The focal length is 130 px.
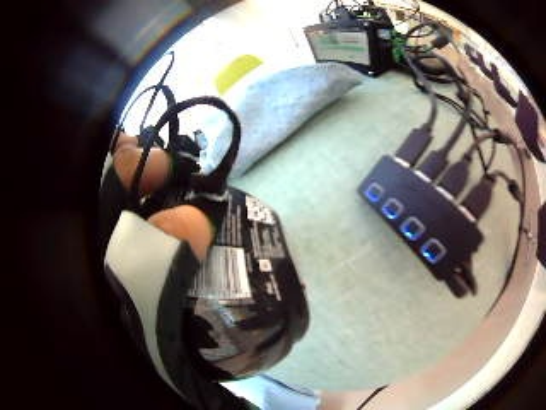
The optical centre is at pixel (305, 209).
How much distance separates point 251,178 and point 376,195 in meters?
0.16

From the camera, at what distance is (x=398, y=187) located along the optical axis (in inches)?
2.88

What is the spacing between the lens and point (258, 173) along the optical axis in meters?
0.17

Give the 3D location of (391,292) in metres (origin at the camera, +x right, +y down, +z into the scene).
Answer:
(0.075, 0.072, 0.084)

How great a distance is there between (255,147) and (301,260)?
13.9 centimetres

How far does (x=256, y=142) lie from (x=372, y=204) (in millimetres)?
139

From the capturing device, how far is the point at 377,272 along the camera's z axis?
0.09 metres

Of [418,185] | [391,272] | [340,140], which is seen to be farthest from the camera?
[340,140]

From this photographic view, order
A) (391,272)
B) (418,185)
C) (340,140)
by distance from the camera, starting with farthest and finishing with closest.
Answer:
(340,140) > (391,272) > (418,185)

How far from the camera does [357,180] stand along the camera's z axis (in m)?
0.11

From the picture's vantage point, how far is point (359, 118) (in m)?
0.12

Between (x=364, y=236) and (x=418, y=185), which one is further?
(x=364, y=236)

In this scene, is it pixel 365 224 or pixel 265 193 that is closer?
pixel 365 224

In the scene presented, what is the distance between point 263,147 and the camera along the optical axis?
14.3 centimetres

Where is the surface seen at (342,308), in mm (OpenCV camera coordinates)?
(35, 95, 101)

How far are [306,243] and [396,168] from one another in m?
0.10

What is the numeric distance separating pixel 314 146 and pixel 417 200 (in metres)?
0.12

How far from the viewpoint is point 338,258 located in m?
0.11

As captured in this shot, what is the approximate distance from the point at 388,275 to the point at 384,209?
0.194 ft

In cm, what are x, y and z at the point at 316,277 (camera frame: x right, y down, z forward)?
(1.1, 6.7, 11.7)

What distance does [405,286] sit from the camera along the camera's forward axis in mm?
80

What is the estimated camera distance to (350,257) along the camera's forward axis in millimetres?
106

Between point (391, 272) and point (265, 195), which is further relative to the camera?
point (265, 195)
